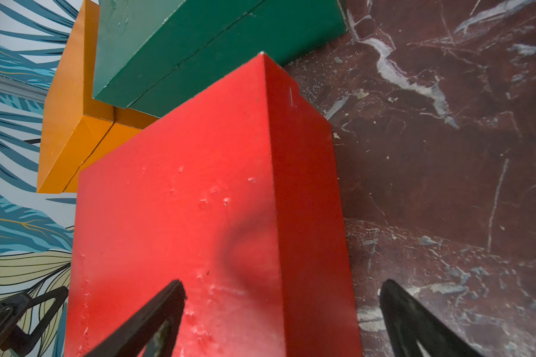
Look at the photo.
Would the orange shoebox at (86, 127) lead if the dark green shoebox at (171, 45) and the orange shoebox at (86, 127) got reeled in toward the camera together?
no
If a sideways scanning beam hits the orange shoebox at (86, 127) after the dark green shoebox at (171, 45), is it travelling toward the right or left?
left
Should a rope on the orange shoebox at (86, 127) be pulled rightwards to centre it in the frame?
yes
